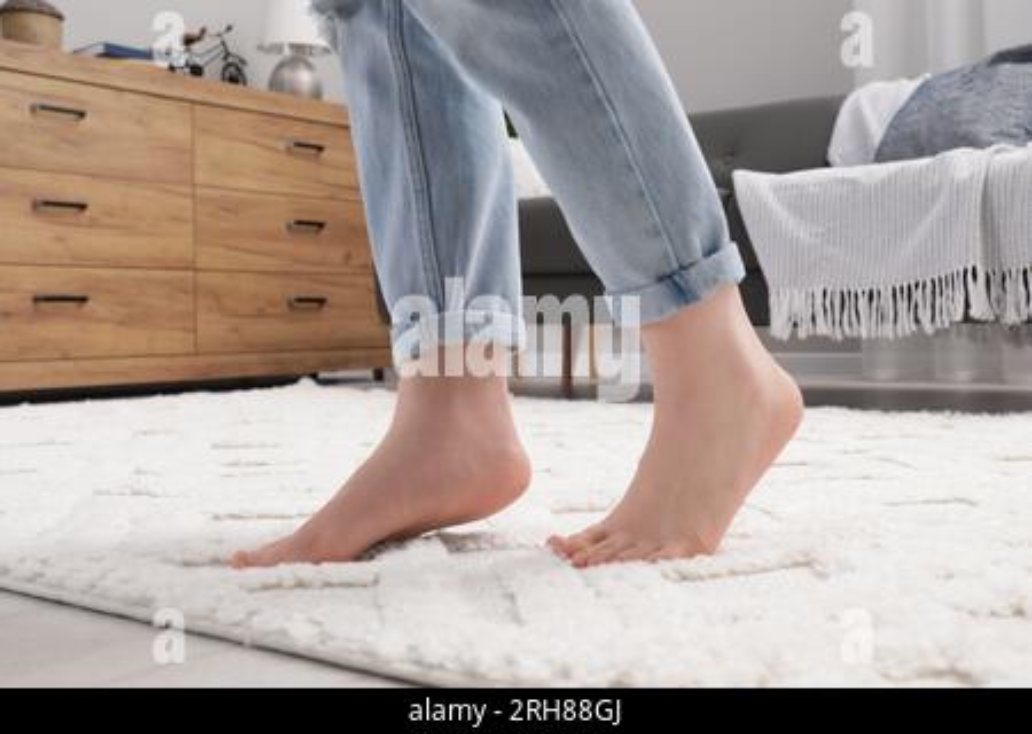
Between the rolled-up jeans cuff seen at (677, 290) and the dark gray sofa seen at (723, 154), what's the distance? approx. 2.50 meters
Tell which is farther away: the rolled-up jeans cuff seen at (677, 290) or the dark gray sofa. the dark gray sofa
